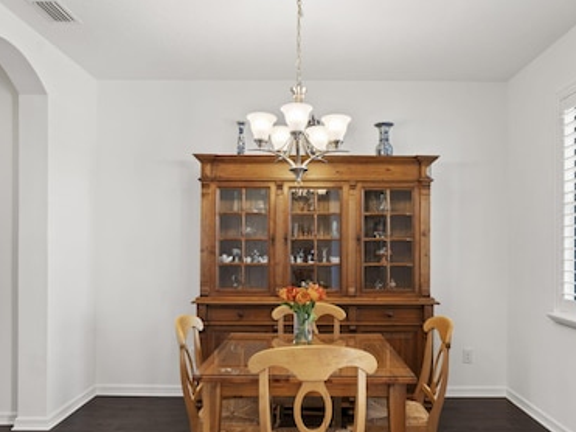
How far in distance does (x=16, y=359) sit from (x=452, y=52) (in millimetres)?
4201

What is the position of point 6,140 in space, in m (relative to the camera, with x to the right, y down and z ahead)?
(-2.21, -0.58, 4.26)

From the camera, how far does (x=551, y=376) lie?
383cm

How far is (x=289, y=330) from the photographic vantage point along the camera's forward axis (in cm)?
430

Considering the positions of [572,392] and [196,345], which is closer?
[196,345]

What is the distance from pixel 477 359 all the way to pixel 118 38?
160 inches

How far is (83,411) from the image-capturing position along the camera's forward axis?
4.36 metres

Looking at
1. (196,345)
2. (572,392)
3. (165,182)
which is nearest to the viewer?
(196,345)

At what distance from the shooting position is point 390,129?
16.0 ft

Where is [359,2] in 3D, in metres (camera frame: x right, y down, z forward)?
(0.45, -1.33, 3.35)

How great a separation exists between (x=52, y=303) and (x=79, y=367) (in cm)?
79

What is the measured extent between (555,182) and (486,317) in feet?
4.93

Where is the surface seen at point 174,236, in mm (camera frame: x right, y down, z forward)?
(-1049, 204, 4905)

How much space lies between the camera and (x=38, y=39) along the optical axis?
13.1 ft

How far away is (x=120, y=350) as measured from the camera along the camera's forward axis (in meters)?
4.84

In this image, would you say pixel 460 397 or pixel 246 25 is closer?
pixel 246 25

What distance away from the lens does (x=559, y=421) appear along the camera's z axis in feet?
12.0

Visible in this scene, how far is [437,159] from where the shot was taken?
461 centimetres

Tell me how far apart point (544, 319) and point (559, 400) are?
2.06 feet

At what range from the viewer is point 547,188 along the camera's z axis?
400cm

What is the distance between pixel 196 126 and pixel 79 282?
1.74m

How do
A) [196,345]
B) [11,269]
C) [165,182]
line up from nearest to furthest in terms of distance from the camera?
[196,345], [11,269], [165,182]

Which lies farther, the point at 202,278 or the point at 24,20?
the point at 202,278
